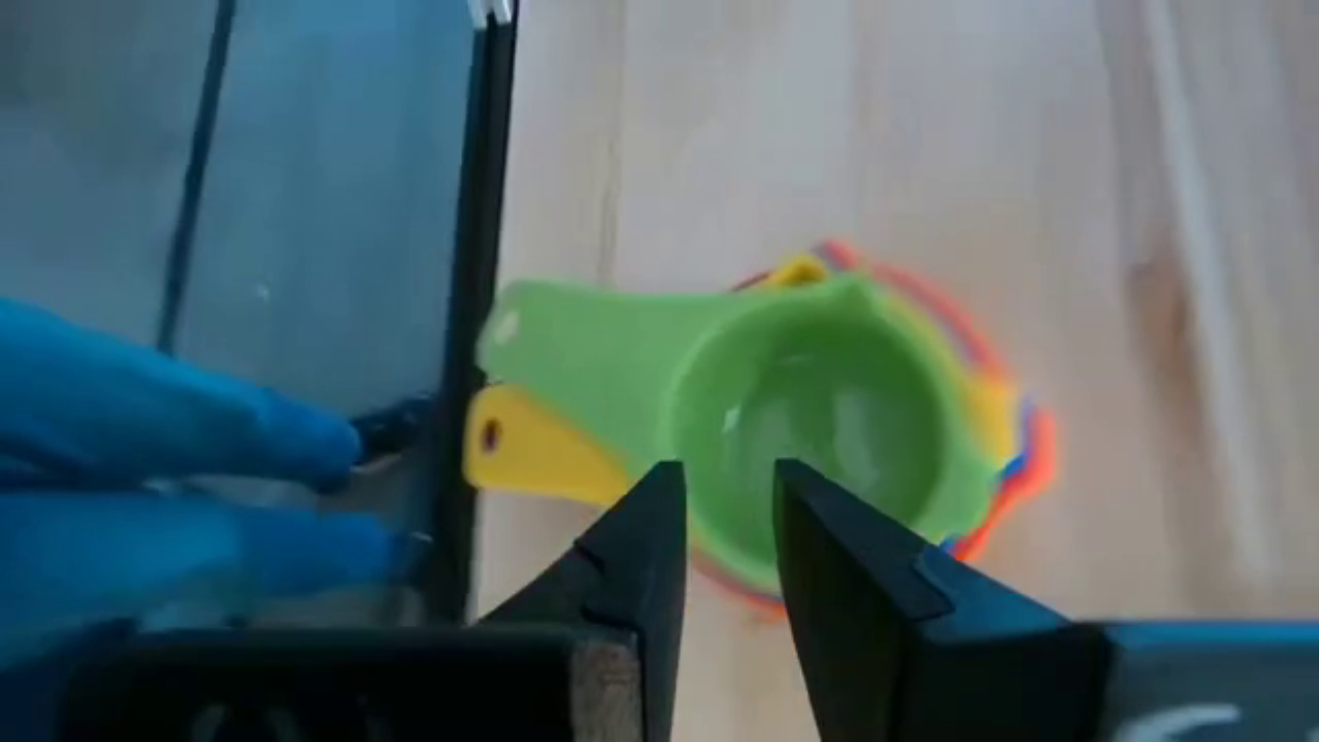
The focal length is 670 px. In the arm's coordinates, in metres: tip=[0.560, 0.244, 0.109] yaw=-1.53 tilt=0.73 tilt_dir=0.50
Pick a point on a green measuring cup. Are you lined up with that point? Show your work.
Green measuring cup: pixel (726, 382)
Going straight down, the gripper lands at: (835, 523)
Error right in the picture: about -0.016 m
Error up in the picture: about 0.032 m
Picture right, in the arm's axes = (cos(yaw), sin(yaw)) = (cos(-1.53), sin(-1.53)) = (0.041, -0.999)
Picture up, in the arm's axes = (-sin(yaw), cos(yaw)) = (0.999, 0.041)
Move = error right * picture right + error up * picture up = -0.016 * (0.041, -0.999) + 0.032 * (0.999, 0.041) = (0.031, 0.017) m
Target = tip + move = (0.560, 0.244) + (0.031, 0.017) = (0.591, 0.261) m
Distance to move = sqrt(0.031^2 + 0.017^2) = 0.035 m
Lined up (within 0.02 m)? 0.035 >= 0.02, so no
